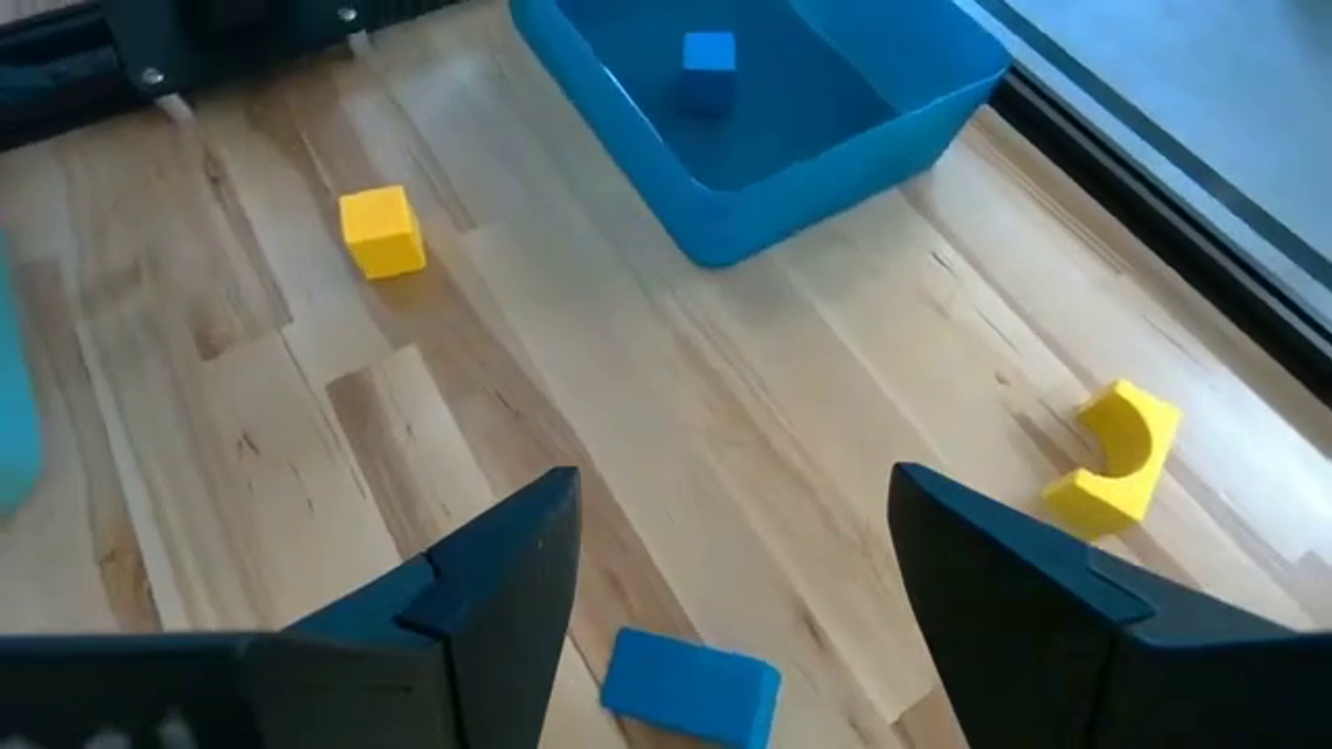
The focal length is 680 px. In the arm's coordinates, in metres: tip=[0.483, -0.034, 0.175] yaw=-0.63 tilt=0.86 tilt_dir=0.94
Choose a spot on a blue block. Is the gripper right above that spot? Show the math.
Blue block: at (696, 689)
Where the gripper would land: (703, 640)
Gap right in the picture: about -0.004 m
Gap up in the picture: about -0.019 m
Picture right, in the arm's axes = (cos(yaw), sin(yaw)) = (cos(-0.63), sin(-0.63)) = (0.808, -0.589)
Picture up, in the arm's axes = (-sin(yaw), cos(yaw)) = (0.589, 0.808)
Move = gap right * picture right + gap up * picture up = -0.004 * (0.808, -0.589) + (-0.019) * (0.589, 0.808) = (-0.014, -0.013) m
New position = tip + move = (0.483, -0.034) + (-0.014, -0.013) = (0.469, -0.047) m
Length of the move = sqrt((-0.014)^2 + (-0.013)^2) = 0.019 m
Lined up (within 0.02 m)? 0.019 < 0.02, so yes
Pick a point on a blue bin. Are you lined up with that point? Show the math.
Blue bin: at (871, 73)
Where the gripper would land: (703, 640)
Gap right in the picture: about 0.105 m
Gap up in the picture: about 0.323 m
Picture right, in the arm's axes = (cos(yaw), sin(yaw)) = (cos(-0.63), sin(-0.63)) = (0.808, -0.589)
Picture up, in the arm's axes = (-sin(yaw), cos(yaw)) = (0.589, 0.808)
Move = gap right * picture right + gap up * picture up = 0.105 * (0.808, -0.589) + 0.323 * (0.589, 0.808) = (0.275, 0.199) m
New position = tip + move = (0.483, -0.034) + (0.275, 0.199) = (0.758, 0.165) m
Length of the move = sqrt(0.275^2 + 0.199^2) = 0.339 m
Lined up (within 0.02 m)? 0.339 >= 0.02, so no
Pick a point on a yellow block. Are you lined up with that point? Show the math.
Yellow block: at (381, 227)
Where the gripper would land: (703, 640)
Gap right in the picture: about -0.149 m
Gap up in the picture: about 0.174 m
Picture right, in the arm's axes = (cos(yaw), sin(yaw)) = (cos(-0.63), sin(-0.63)) = (0.808, -0.589)
Picture up, in the arm's axes = (-sin(yaw), cos(yaw)) = (0.589, 0.808)
Move = gap right * picture right + gap up * picture up = -0.149 * (0.808, -0.589) + 0.174 * (0.589, 0.808) = (-0.018, 0.228) m
New position = tip + move = (0.483, -0.034) + (-0.018, 0.228) = (0.465, 0.194) m
Length of the move = sqrt((-0.018)^2 + 0.228^2) = 0.229 m
Lined up (within 0.02 m)? 0.229 >= 0.02, so no
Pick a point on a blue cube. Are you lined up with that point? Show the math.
Blue cube: at (710, 44)
Where the gripper would land: (703, 640)
Gap right in the picture: about 0.006 m
Gap up in the picture: about 0.306 m
Picture right, in the arm's axes = (cos(yaw), sin(yaw)) = (cos(-0.63), sin(-0.63)) = (0.808, -0.589)
Picture up, in the arm's axes = (-sin(yaw), cos(yaw)) = (0.589, 0.808)
Move = gap right * picture right + gap up * picture up = 0.006 * (0.808, -0.589) + 0.306 * (0.589, 0.808) = (0.185, 0.244) m
New position = tip + move = (0.483, -0.034) + (0.185, 0.244) = (0.668, 0.210) m
Length of the move = sqrt(0.185^2 + 0.244^2) = 0.306 m
Lined up (within 0.02 m)? 0.306 >= 0.02, so no
